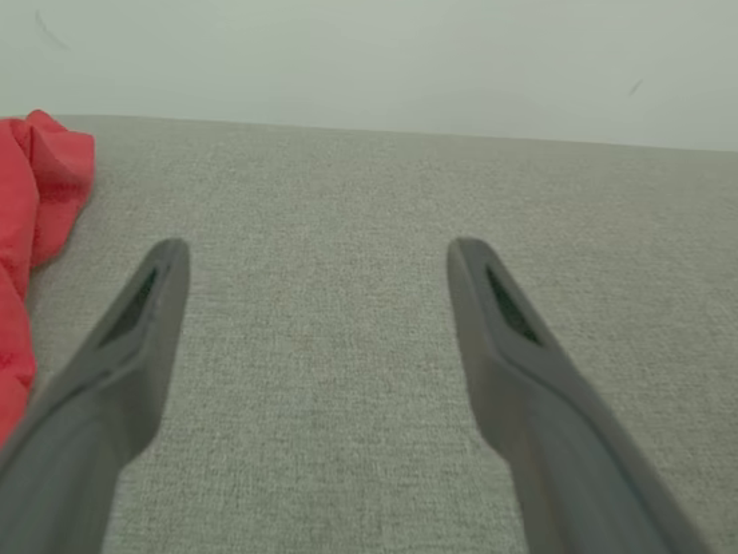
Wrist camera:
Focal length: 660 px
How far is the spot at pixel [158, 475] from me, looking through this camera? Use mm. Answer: 203 mm.
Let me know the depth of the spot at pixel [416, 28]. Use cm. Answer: 56 cm.
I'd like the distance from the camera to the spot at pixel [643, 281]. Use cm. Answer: 30 cm.
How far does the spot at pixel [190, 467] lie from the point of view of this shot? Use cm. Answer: 21 cm.
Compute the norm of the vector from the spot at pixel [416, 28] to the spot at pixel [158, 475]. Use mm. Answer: 468 mm.
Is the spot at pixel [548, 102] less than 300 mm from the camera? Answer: Nope.
